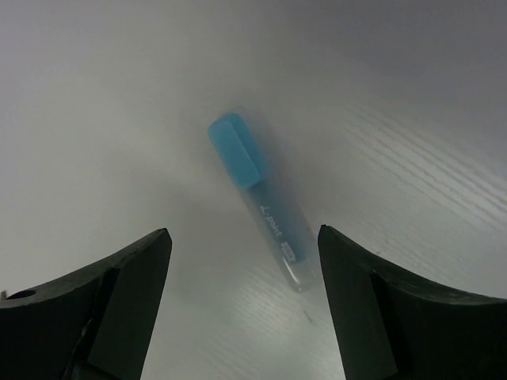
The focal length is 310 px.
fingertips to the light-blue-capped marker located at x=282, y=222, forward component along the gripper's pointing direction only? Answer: 0.035 m
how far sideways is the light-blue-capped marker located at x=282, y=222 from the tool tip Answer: 0.023 m to the right
